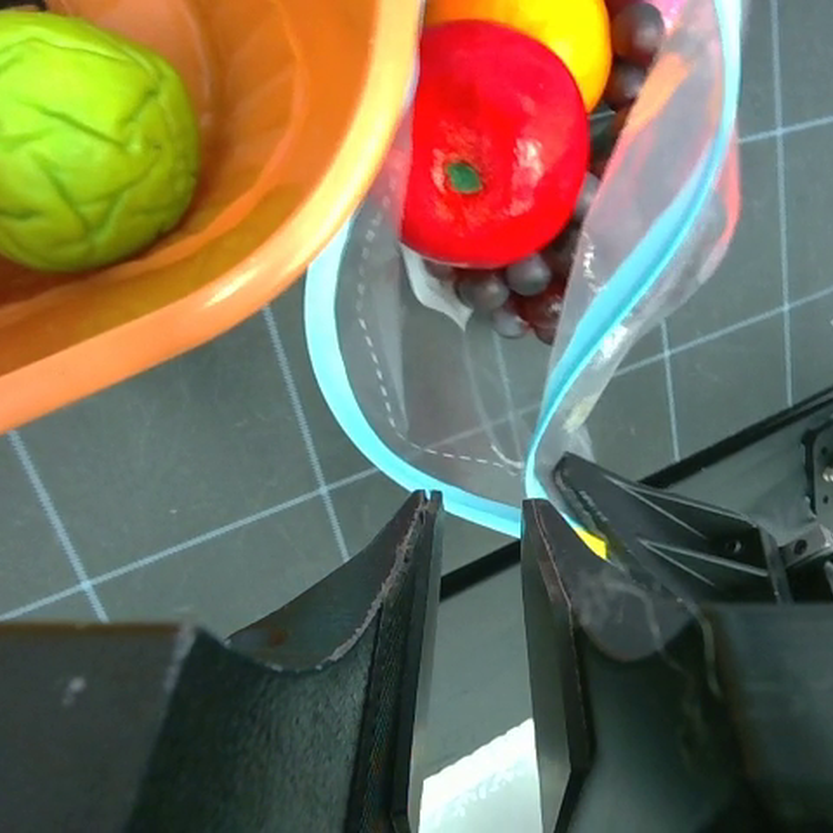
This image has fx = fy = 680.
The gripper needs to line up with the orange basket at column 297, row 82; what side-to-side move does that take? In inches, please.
Left: 1.7in
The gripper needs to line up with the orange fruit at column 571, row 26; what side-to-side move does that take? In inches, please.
Right: 1.3in
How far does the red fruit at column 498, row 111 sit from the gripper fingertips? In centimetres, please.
12.4cm
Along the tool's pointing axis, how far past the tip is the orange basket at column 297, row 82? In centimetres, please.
8.6cm
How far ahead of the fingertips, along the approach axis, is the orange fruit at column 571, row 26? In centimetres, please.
17.9cm
